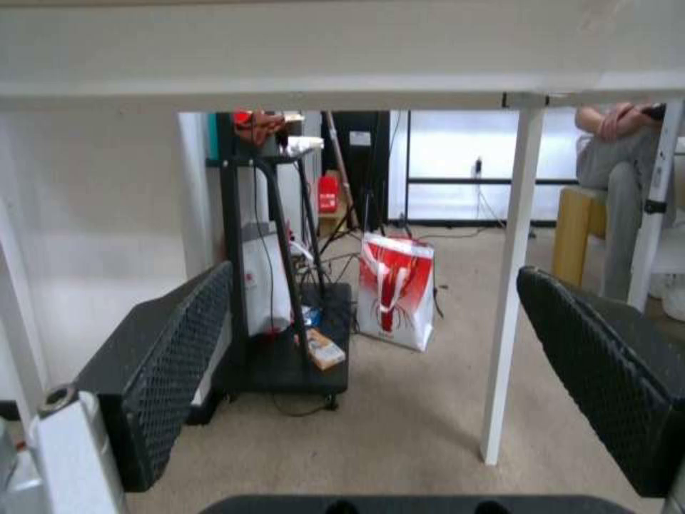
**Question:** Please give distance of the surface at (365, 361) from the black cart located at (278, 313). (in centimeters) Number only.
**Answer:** 35.4

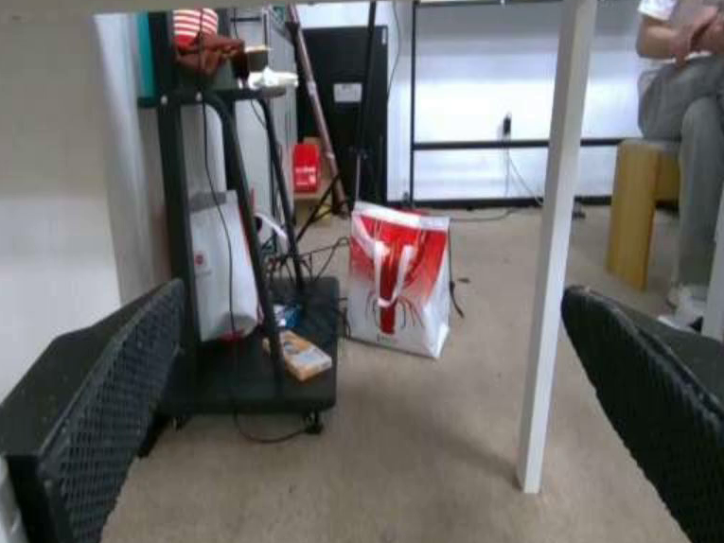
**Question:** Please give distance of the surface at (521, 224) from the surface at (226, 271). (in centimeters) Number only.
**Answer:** 198.0

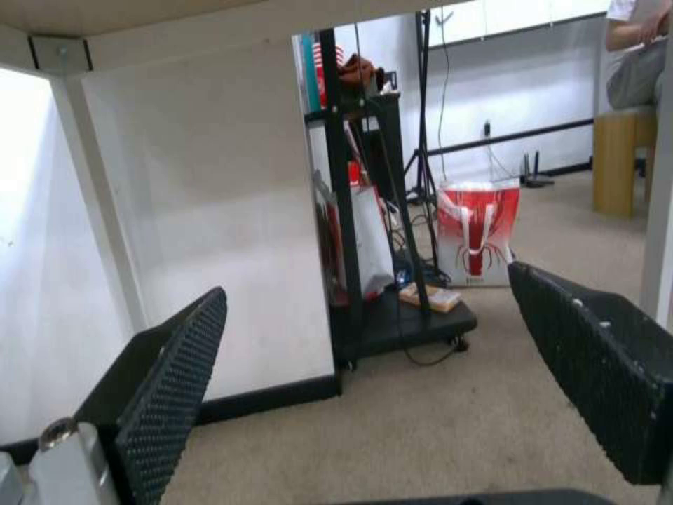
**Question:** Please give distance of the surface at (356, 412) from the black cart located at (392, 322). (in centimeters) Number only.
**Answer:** 26.0

